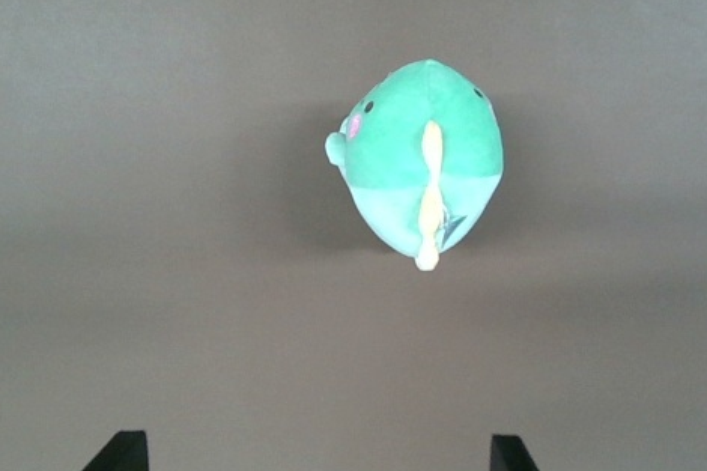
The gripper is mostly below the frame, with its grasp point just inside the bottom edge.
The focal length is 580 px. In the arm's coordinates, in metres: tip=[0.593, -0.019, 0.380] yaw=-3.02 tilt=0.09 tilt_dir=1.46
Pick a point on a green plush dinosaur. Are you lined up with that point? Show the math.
Green plush dinosaur: at (417, 151)
Spot straight below the gripper: (355, 219)
Gap right in the image ≈ 0.042 m
Gap up in the image ≈ 0.071 m
Image right, in the arm's axes = (cos(yaw), sin(yaw)) = (cos(-3.02), sin(-3.02)) = (-0.993, -0.121)
Image up, in the arm's axes = (-sin(yaw), cos(yaw)) = (0.121, -0.993)
Move = gap right × image right + gap up × image up = 0.042 × (-0.993, -0.121) + 0.071 × (0.121, -0.993) = (-0.033, -0.076) m
Goal = tip + move = (0.593, -0.019) + (-0.033, -0.076) = (0.560, -0.095) m
Distance to move = √((-0.033)² + (-0.076)²) = 0.083 m
Lined up (within 0.02 m)? 0.083 ≥ 0.02, so no
